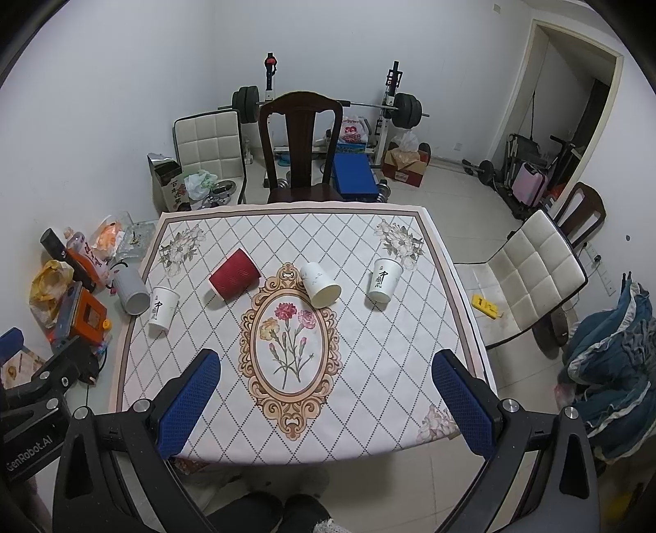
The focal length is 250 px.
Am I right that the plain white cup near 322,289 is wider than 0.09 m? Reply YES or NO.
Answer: NO
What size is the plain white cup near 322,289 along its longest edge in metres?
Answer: 0.103 m
